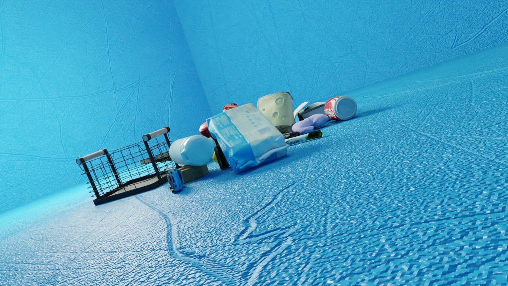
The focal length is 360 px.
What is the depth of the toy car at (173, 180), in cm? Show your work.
Edges: (171, 167), (178, 191)
Physical span across the line of sight ≈ 5.2 cm
Apparent span = √((178 - 171)² + (191 - 167)²) = 25 px
Depth = focal length · physical span / apparent span = 360 · 5.2 / 25 = 74.9 cm
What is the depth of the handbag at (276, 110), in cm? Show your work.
Edges: (282, 91), (282, 133)
Physical span across the line of sight ≈ 12.5 cm
Apparent span = 133 - 91 = 42 px
Depth = focal length · physical span / apparent span = 360 · 12.5 / 42 = 107.1 cm
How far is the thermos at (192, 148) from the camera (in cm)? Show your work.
Edges: (169, 150), (214, 150)
Physical span across the line of sight ≈ 10.3 cm
Apparent span = 214 - 169 = 45 px
Depth = focal length · physical span / apparent span = 360 · 10.3 / 45 = 82.4 cm
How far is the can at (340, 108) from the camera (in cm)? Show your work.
Edges: (324, 108), (356, 108)
Physical span across the line of sight ≈ 9.0 cm
Apparent span = 356 - 324 = 32 px
Depth = focal length · physical span / apparent span = 360 · 9.0 / 32 = 101.2 cm
